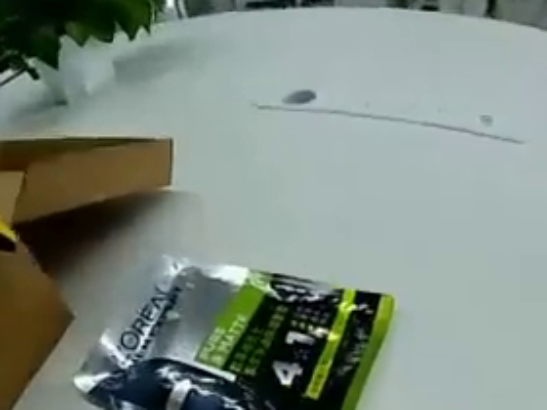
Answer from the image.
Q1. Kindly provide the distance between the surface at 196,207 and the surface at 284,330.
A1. That's roughly 5.8 inches.

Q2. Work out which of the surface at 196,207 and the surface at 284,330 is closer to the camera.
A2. The surface at 284,330 is closer to the camera.

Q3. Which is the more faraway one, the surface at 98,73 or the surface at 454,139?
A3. The surface at 98,73 is more distant.

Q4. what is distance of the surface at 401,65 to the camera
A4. Roughly 21.1 inches from the viewpoint.

